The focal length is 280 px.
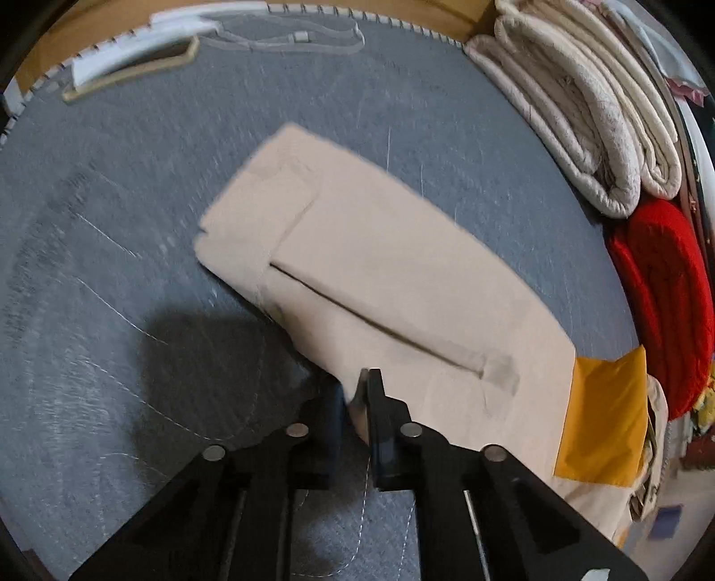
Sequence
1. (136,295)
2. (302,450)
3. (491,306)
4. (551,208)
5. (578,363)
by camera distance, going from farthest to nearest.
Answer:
1. (551,208)
2. (578,363)
3. (491,306)
4. (136,295)
5. (302,450)

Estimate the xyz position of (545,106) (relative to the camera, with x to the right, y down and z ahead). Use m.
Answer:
(0.413, -0.425, 0.369)

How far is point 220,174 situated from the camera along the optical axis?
0.124 m

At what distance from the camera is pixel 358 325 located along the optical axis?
12.5 cm

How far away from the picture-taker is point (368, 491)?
0.110 meters

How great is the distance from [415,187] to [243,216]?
11.8 cm

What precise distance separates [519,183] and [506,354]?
213 millimetres

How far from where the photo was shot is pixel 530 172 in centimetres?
28.3

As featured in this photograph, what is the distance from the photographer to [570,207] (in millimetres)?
316

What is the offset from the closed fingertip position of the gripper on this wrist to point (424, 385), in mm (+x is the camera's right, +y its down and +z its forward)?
(35, 7, 1)

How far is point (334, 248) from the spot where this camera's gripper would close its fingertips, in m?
0.062

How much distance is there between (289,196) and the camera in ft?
0.425

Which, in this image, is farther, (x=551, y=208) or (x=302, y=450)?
(x=551, y=208)

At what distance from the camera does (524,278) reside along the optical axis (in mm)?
199

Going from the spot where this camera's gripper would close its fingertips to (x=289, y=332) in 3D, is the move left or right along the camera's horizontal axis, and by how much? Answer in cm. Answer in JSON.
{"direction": "left", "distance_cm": 2.8}

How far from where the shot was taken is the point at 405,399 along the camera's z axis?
0.411ft

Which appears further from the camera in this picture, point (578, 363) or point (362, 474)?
point (578, 363)

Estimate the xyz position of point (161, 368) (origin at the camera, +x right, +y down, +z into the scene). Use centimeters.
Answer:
(-8.1, 2.8, 9.2)

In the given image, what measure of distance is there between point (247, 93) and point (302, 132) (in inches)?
2.57

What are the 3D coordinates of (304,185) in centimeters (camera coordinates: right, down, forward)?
(-2.7, -6.2, 13.5)

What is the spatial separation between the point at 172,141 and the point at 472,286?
21.0 cm

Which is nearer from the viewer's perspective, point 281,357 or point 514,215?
point 281,357

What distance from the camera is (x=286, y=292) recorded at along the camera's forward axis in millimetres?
116

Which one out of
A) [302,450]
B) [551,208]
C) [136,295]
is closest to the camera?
[302,450]

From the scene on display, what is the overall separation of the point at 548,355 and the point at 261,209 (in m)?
0.233

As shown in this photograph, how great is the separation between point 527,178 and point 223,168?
1.088ft

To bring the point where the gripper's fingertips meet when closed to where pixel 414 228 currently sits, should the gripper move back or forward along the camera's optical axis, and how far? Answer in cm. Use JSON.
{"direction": "forward", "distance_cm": 2.6}
